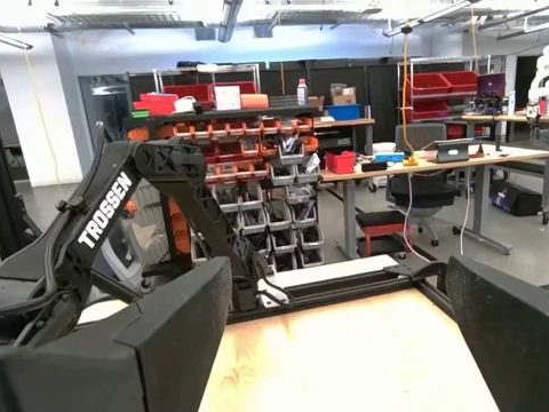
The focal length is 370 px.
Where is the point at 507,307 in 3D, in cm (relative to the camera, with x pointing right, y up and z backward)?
(4.9, -2.1, -7.4)

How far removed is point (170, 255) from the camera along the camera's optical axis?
2669 mm

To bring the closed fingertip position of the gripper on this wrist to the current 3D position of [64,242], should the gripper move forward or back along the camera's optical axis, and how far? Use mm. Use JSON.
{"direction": "forward", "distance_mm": 251}

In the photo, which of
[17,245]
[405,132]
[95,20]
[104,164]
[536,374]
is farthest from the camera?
[95,20]

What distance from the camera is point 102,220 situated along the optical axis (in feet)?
1.298

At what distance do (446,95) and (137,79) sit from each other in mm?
3713

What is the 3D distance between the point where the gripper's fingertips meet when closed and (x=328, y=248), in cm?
297.2

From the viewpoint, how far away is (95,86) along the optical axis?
17.726ft

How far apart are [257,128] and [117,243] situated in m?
1.052

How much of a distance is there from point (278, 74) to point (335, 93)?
0.828 meters

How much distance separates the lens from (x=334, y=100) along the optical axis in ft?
15.906

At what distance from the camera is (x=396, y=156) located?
8.338ft

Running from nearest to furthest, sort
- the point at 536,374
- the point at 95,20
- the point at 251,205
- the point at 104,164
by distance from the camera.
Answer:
1. the point at 536,374
2. the point at 104,164
3. the point at 251,205
4. the point at 95,20

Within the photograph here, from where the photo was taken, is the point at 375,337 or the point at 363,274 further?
the point at 363,274

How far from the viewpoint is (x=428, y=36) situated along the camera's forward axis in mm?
5242

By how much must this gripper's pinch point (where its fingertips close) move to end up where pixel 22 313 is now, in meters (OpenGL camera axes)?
(-0.214, -0.064, -0.192)

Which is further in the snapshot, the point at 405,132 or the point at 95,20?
the point at 95,20

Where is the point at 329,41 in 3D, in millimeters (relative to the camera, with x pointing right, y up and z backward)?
(827, 2419, -5398)

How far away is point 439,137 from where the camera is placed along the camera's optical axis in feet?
9.684

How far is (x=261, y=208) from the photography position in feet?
7.700

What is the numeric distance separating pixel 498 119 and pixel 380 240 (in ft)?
5.788

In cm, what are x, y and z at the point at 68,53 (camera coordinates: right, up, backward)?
(-286.5, 213.1, -536.1)

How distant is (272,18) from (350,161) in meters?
3.689

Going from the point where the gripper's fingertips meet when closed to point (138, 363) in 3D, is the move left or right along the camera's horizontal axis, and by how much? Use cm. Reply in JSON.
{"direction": "left", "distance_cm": 4.0}

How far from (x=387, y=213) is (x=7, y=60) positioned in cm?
528.8

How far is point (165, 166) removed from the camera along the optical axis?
47.9 centimetres

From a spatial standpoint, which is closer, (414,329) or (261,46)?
(414,329)
